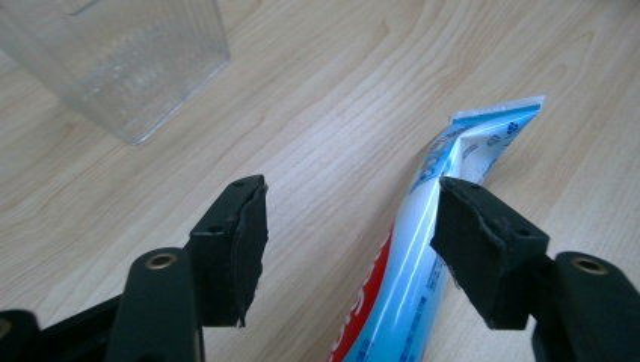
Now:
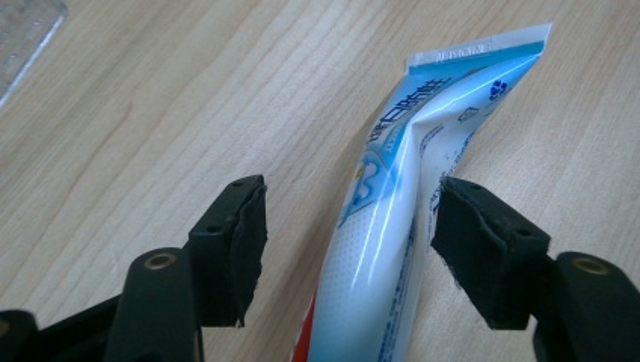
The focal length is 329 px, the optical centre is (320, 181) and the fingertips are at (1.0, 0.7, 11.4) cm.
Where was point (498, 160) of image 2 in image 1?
[512, 186]
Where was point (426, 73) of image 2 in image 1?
[462, 123]
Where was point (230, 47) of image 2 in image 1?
[333, 92]
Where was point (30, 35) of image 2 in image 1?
[204, 69]
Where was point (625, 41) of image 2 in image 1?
[600, 124]
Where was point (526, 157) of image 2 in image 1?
[531, 186]
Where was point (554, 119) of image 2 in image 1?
[552, 165]
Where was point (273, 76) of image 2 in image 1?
[360, 113]
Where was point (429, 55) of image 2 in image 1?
[467, 112]
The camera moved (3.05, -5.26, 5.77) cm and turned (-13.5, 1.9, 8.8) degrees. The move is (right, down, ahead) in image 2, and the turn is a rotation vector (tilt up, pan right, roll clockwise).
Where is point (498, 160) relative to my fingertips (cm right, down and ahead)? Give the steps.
Same point in image 1: (512, 186)
Lens distortion: small
Corrected for the turn = (512, 186) rotated by (13.5, -1.9, -8.8) degrees = (497, 79)
Parallax in y = 79 - 160 = -81 px
Pixels from centre = 79 - 181 = -102 px
Depth = (focal length * move down - pixels from centre * move ahead) / parallax = (329 * (-5.26) - (-102) * 5.77) / (-81) = (-1730.54 - (-588.54)) / (-81) = -1142 / (-81) = 14.1 cm
Right of the camera = (x - centre x) * depth / focal length = (498 - 320) * 14.1 / 329 = 7.6 cm
Down from the camera = (y - centre y) * depth / focal length = (160 - 181) * 14.1 / 329 = -0.9 cm
From the fingertips = (right, down, depth) - fingertips = (7.6, -0.9, 14.1) - (1.0, 0.7, 11.4) = (6.6, -1.6, 2.7) cm
Between the fingers? no
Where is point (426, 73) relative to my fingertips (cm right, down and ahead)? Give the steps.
Same point in image 1: (462, 123)
Lens distortion: small
Corrected for the turn = (462, 123) rotated by (13.5, -1.9, -8.8) degrees = (443, 17)
Parallax in y = 17 - 73 = -56 px
Pixels from centre = 17 - 181 = -164 px
Depth = (focal length * move down - pixels from centre * move ahead) / parallax = (329 * (-5.26) - (-164) * 5.77) / (-56) = (-1730.54 - (-946.28)) / (-56) = -784.26 / (-56) = 14.0 cm
Right of the camera = (x - centre x) * depth / focal length = (426 - 320) * 14.0 / 329 = 4.5 cm
Down from the camera = (y - centre y) * depth / focal length = (73 - 181) * 14.0 / 329 = -4.6 cm
From the fingertips = (right, down, depth) - fingertips = (4.5, -4.6, 14.0) - (1.0, 0.7, 11.4) = (3.5, -5.3, 2.6) cm
Between the fingers? no
